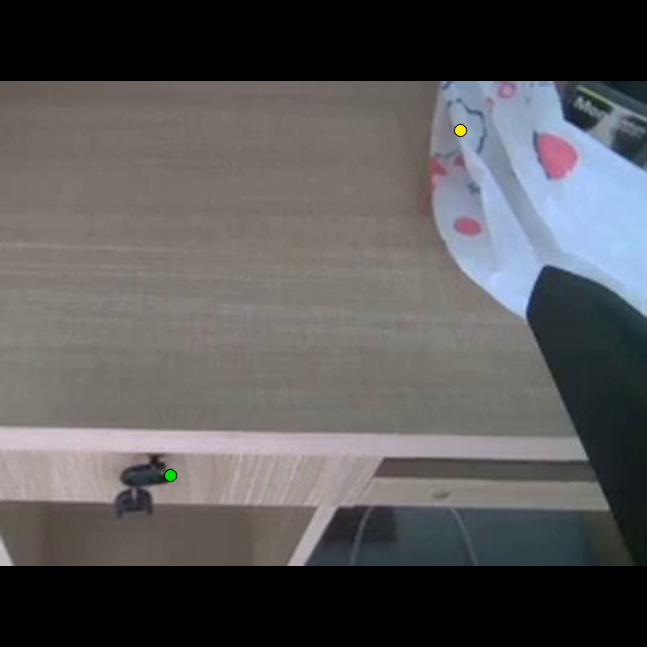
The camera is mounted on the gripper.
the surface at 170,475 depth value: 465 mm.
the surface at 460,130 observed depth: 525 mm.
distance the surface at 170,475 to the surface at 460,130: 274 mm.
